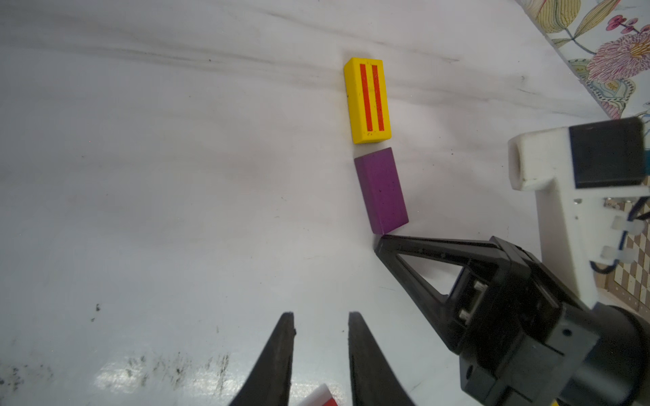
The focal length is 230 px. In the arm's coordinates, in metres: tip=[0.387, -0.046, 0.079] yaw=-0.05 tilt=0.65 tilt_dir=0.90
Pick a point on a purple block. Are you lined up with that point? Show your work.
Purple block: pixel (375, 165)
Going straight down, the gripper lands at: (282, 280)
Offset right in the image ≈ 0.068 m
Offset up in the image ≈ 0.077 m
Image right, in the arm's axes = (cos(yaw), sin(yaw)) = (cos(-0.05), sin(-0.05)) = (0.999, -0.050)
Image up, in the arm's axes = (-sin(yaw), cos(yaw)) = (0.050, 0.999)
Move = offset right × image right + offset up × image up = 0.068 × (0.999, -0.050) + 0.077 × (0.050, 0.999) = (0.072, 0.074) m
Target = tip + move = (0.387, -0.046) + (0.072, 0.074) = (0.459, 0.028) m
Length of the move = √(0.072² + 0.074²) = 0.103 m
Lined up (within 0.02 m)? 0.103 ≥ 0.02, so no
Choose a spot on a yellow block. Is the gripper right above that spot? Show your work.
Yellow block: pixel (362, 71)
Going straight down, the gripper lands at: (282, 280)
Offset right in the image ≈ 0.056 m
Offset up in the image ≈ 0.142 m
Image right, in the arm's axes = (cos(yaw), sin(yaw)) = (cos(-0.05), sin(-0.05)) = (0.999, -0.050)
Image up, in the arm's axes = (-sin(yaw), cos(yaw)) = (0.050, 0.999)
Move = offset right × image right + offset up × image up = 0.056 × (0.999, -0.050) + 0.142 × (0.050, 0.999) = (0.063, 0.139) m
Target = tip + move = (0.387, -0.046) + (0.063, 0.139) = (0.450, 0.093) m
Length of the move = √(0.063² + 0.139²) = 0.153 m
Lined up (within 0.02 m)? 0.153 ≥ 0.02, so no
